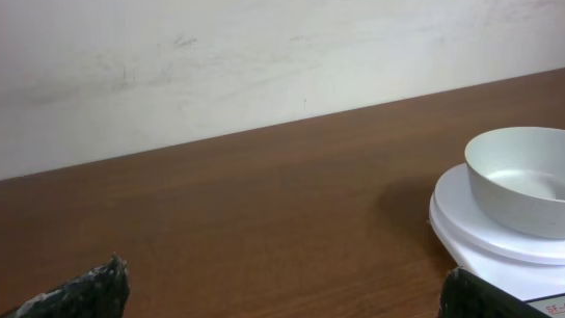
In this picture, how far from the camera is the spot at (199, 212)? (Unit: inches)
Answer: 16.7 inches.
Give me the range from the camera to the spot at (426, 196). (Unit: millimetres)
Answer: 385 millimetres.
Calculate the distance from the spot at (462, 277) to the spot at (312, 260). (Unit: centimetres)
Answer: 24.9 centimetres.
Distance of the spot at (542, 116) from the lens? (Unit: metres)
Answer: 0.511 metres.
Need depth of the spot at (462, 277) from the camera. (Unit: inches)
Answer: 3.5 inches.
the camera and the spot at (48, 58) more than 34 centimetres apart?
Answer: Yes.
